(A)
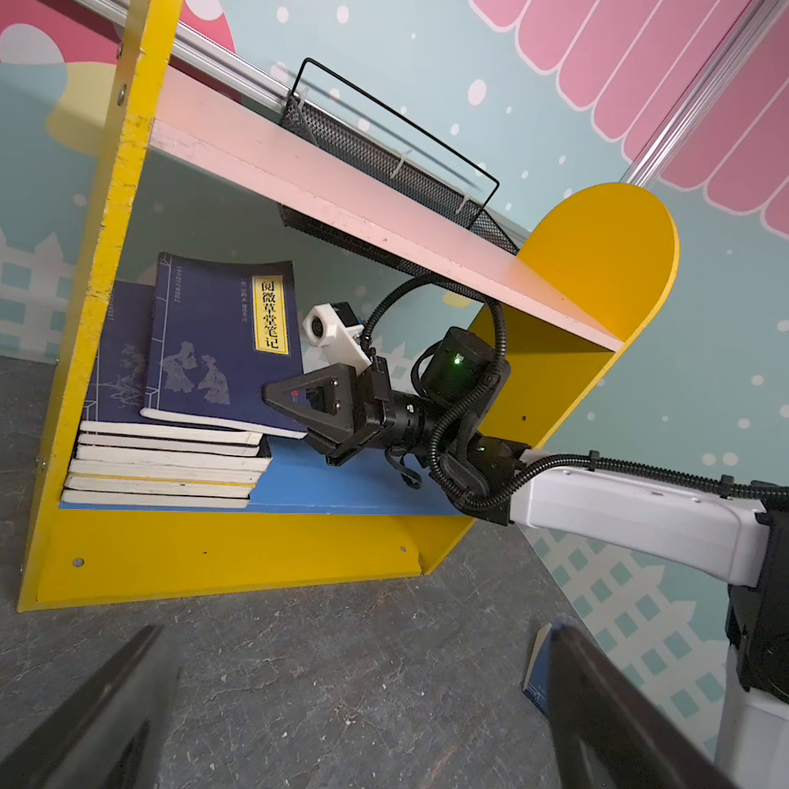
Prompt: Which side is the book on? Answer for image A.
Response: Left

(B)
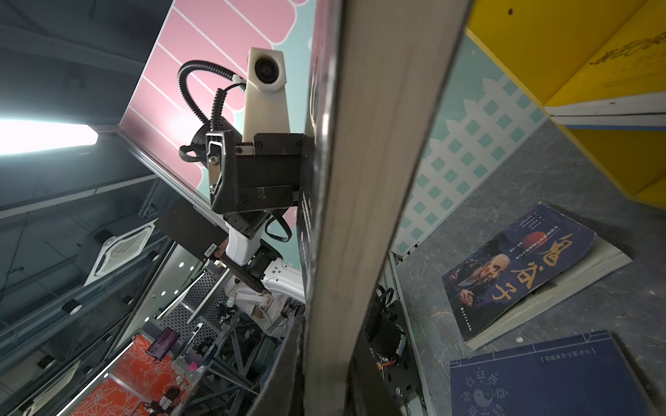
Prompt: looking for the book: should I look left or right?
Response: Right

